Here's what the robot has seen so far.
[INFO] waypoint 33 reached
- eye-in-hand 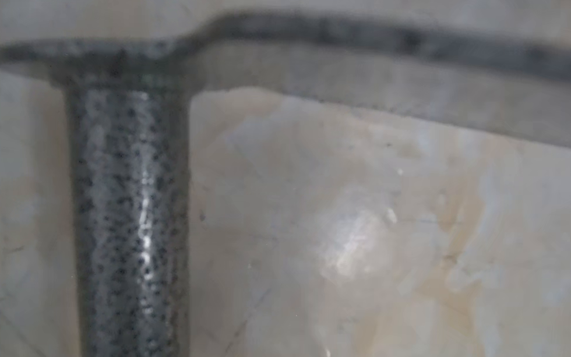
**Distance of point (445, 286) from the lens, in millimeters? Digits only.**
114

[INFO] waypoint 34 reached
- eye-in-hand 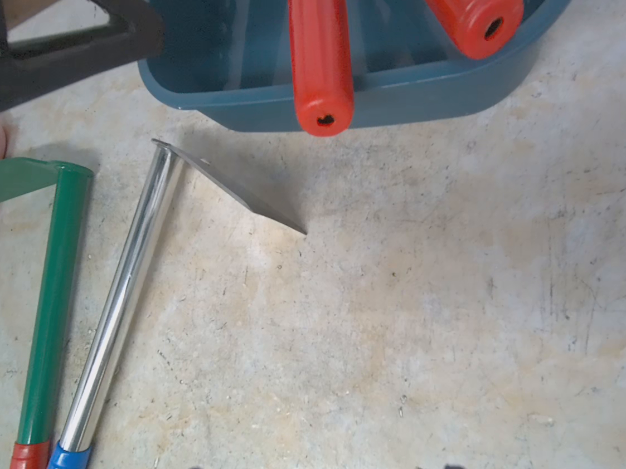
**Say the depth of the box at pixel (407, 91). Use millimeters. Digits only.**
177

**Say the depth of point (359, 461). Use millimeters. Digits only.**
215

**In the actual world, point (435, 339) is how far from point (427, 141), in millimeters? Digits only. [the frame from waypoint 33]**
52

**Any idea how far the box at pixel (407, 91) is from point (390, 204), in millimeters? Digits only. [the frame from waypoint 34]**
74

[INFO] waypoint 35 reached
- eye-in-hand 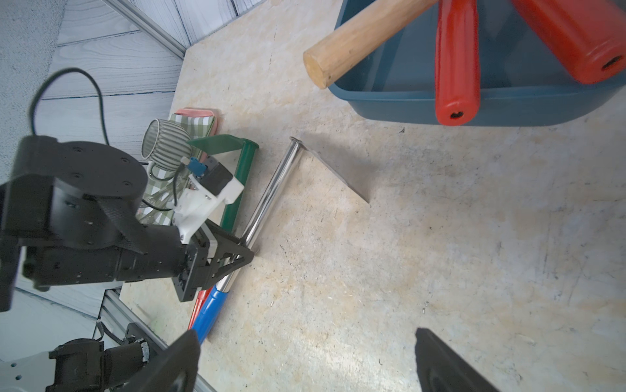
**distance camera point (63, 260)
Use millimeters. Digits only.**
176

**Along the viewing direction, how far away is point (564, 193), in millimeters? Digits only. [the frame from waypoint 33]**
121

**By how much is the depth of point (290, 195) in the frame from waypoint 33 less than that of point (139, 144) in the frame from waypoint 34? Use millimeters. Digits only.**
248

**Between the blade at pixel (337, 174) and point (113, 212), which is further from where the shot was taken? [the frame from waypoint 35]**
blade at pixel (337, 174)

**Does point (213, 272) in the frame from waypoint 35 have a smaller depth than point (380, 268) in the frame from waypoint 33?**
no

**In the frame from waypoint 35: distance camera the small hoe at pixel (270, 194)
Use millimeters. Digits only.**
327

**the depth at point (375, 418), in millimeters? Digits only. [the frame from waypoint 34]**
216

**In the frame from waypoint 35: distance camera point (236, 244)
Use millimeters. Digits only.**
300

